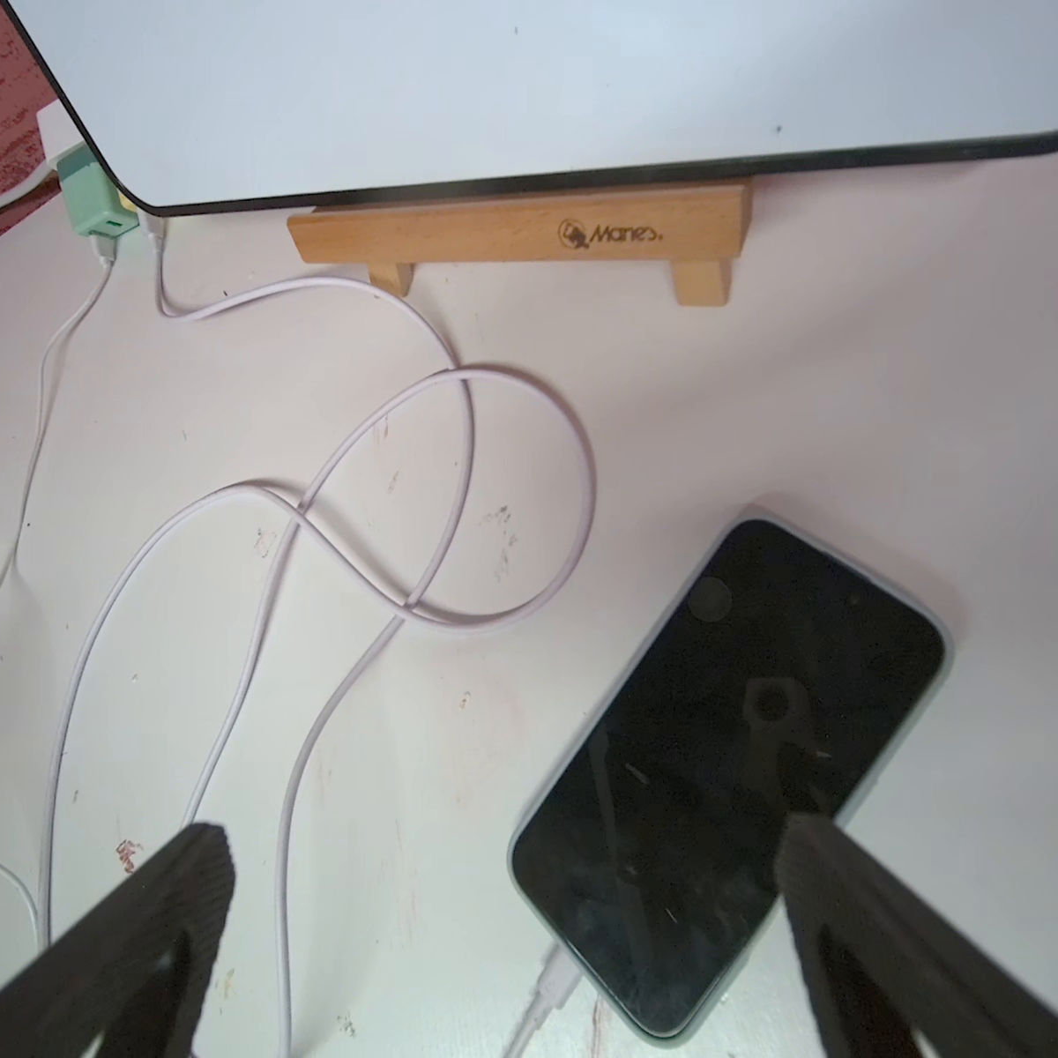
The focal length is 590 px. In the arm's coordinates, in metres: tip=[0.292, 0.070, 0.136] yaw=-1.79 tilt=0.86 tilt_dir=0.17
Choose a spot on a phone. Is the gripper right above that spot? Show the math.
Phone: at (786, 666)
Where the gripper would land: (642, 792)
Offset right in the image ≈ 0.048 m
Offset up in the image ≈ 0.036 m
Image right, in the arm's axes = (cos(yaw), sin(yaw)) = (cos(-1.79), sin(-1.79)) = (-0.217, -0.976)
Image up, in the arm's axes = (-sin(yaw), cos(yaw)) = (0.976, -0.217)
Move = offset right × image right + offset up × image up = 0.048 × (-0.217, -0.976) + 0.036 × (0.976, -0.217) = (0.025, -0.055) m
New position = tip + move = (0.292, 0.070) + (0.025, -0.055) = (0.317, 0.015) m
Distance to move = √(0.025² + (-0.055)²) = 0.060 m
Lined up (within 0.02 m)? 0.060 ≥ 0.02, so no
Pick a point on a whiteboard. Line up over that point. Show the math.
Whiteboard: at (240, 104)
Where the gripper would land: (642, 792)
Offset right in the image ≈ -0.139 m
Offset up in the image ≈ 0.256 m
Image right, in the arm's axes = (cos(yaw), sin(yaw)) = (cos(-1.79), sin(-1.79)) = (-0.217, -0.976)
Image up, in the arm's axes = (-sin(yaw), cos(yaw)) = (0.976, -0.217)
Move = offset right × image right + offset up × image up = -0.139 × (-0.217, -0.976) + 0.256 × (0.976, -0.217) = (0.280, 0.080) m
New position = tip + move = (0.292, 0.070) + (0.280, 0.080) = (0.572, 0.150) m
Distance to move = √(0.280² + 0.080²) = 0.291 m
Lined up before moving (within 0.02 m)? 0.291 ≥ 0.02, so no
